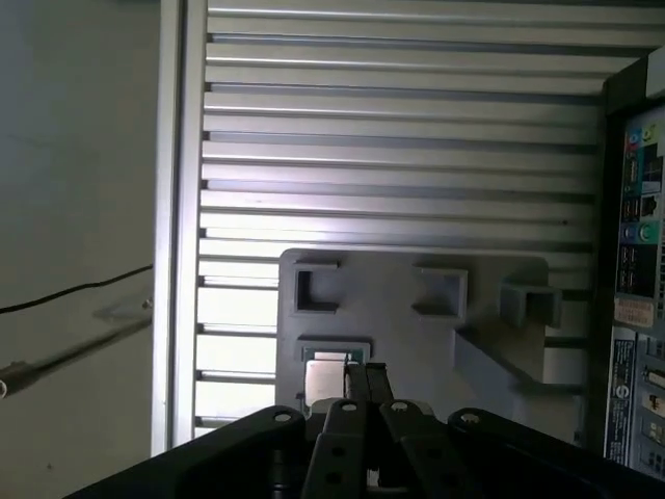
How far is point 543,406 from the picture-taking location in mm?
194

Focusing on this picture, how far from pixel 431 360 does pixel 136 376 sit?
112.2 cm

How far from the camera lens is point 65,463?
1.224 meters

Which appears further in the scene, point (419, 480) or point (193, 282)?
point (193, 282)

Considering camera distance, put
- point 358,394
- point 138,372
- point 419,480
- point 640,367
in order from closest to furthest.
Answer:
point 419,480 < point 358,394 < point 640,367 < point 138,372

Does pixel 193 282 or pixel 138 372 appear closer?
pixel 193 282

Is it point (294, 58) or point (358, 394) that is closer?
point (358, 394)

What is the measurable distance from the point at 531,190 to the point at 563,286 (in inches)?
3.28

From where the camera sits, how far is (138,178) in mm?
1193

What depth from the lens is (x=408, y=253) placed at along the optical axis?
1.095 ft

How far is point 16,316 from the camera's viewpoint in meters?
1.203

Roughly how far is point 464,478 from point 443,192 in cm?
28.2

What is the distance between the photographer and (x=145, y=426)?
120.4cm

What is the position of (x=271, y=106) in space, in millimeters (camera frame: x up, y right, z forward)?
(121, -50, 335)

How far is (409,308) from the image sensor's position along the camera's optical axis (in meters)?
0.332

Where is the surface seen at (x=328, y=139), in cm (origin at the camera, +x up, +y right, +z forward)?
(9.4, -0.4, 33.5)

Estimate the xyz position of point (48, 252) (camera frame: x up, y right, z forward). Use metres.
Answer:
(0.007, -0.842, 1.200)

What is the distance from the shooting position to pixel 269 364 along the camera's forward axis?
0.342 metres

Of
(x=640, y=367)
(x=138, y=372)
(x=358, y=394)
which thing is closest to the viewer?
(x=358, y=394)

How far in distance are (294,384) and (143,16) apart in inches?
49.72

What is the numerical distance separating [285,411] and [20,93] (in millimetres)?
1497

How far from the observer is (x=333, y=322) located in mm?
333

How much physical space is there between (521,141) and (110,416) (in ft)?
4.348
